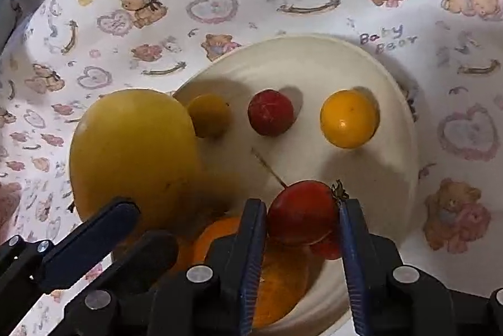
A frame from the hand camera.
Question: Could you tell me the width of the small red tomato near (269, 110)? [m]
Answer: around 0.027 metres

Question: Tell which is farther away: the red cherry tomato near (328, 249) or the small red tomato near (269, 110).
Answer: the small red tomato

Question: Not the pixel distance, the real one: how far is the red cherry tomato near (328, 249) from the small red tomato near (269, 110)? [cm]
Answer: around 9.1 centimetres

